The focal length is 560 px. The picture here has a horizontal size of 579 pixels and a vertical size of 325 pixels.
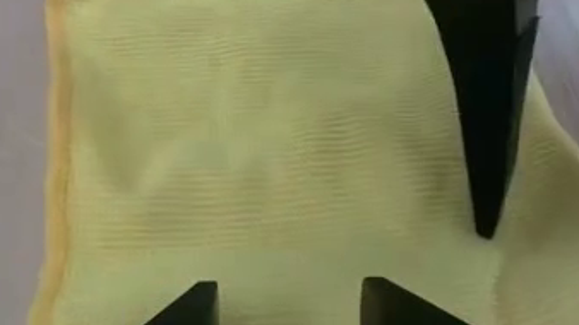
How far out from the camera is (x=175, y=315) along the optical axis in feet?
0.275

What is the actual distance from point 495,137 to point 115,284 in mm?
100

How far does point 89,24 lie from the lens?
0.587 feet

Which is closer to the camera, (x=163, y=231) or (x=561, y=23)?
(x=163, y=231)

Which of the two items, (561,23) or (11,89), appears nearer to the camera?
(11,89)

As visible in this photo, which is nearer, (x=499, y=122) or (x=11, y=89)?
(x=499, y=122)

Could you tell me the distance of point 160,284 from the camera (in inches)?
5.37

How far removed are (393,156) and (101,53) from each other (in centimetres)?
9.4

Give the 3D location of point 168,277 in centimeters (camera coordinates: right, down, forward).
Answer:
(-3.1, 3.0, 13.8)

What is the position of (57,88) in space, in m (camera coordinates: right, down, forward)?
(-0.071, -0.023, 0.166)

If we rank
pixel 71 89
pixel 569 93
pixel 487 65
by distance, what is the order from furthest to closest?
pixel 569 93, pixel 71 89, pixel 487 65

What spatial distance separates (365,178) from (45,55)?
11.6cm

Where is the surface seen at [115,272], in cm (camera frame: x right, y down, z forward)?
(-4.4, 2.8, 13.6)

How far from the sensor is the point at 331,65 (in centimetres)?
18.0

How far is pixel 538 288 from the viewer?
0.470ft

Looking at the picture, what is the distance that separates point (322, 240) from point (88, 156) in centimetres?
7.0

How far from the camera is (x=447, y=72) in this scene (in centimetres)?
18.3

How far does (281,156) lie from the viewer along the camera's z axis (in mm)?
160

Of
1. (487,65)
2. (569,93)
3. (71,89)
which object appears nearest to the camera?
(487,65)

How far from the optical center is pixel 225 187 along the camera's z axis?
0.498 ft

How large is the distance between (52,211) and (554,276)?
13.1cm

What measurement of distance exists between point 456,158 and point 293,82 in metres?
0.053

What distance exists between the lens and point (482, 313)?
141 millimetres
